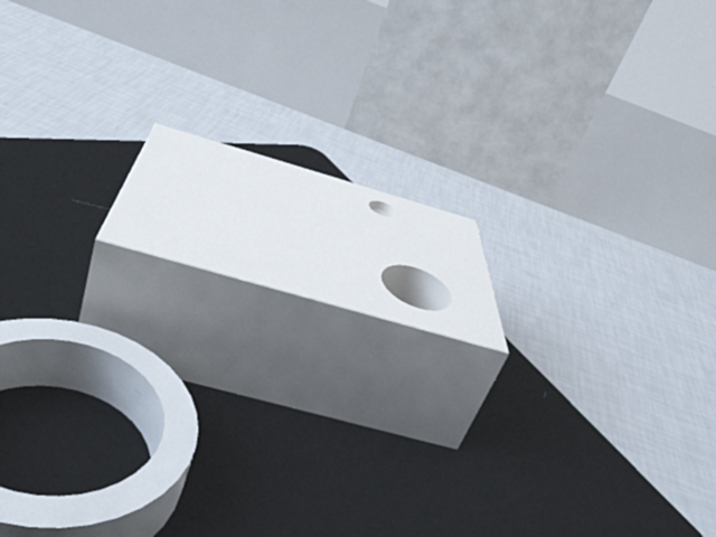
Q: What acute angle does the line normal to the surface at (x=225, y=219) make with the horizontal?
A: ~90°
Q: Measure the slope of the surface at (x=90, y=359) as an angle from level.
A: ~90°
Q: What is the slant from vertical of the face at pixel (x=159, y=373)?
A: ~90°
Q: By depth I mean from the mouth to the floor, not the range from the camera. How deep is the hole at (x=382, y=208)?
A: ~0.5 centimetres
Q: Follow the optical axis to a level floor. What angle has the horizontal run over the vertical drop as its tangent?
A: ~60°
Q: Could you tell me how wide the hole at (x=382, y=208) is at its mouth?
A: ~1.5 centimetres
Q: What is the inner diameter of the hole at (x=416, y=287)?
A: ~3.3 centimetres
